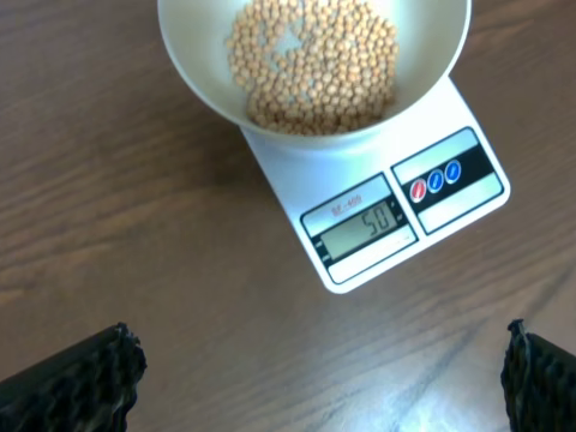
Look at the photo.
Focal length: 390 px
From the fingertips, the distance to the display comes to 18.0 centimeters.
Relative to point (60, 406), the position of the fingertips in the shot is higher.
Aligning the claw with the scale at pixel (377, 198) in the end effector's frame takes 3.6 centimeters to the right and 3.7 centimeters down.
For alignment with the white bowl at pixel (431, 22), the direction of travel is right.
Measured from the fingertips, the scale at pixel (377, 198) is 18.8 centimeters away.
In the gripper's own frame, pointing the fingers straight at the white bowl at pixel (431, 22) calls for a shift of 6.7 centimeters to the right and 7.5 centimeters up.
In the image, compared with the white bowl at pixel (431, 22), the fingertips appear lower.
